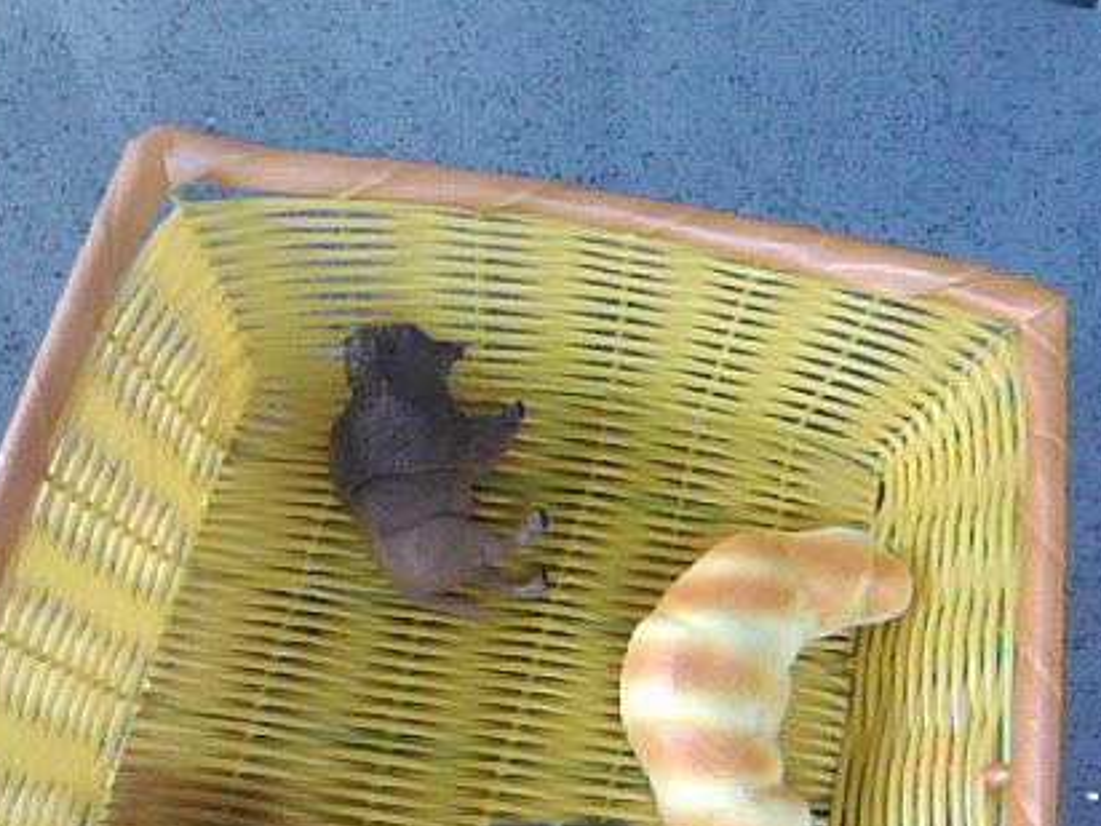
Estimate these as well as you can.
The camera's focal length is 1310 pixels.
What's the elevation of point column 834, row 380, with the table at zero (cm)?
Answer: Its height is 4 centimeters.
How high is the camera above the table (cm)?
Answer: It's 40 centimeters up.
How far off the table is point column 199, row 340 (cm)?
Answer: Its height is 4 centimeters.
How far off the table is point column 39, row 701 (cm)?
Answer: It's 5 centimeters up.
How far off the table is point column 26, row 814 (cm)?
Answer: It's 4 centimeters up.
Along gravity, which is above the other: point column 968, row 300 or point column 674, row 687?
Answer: It's point column 968, row 300.
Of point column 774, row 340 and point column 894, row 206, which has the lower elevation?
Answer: Point column 894, row 206 is lower.
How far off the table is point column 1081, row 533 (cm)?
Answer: Its height is 0 centimeters.
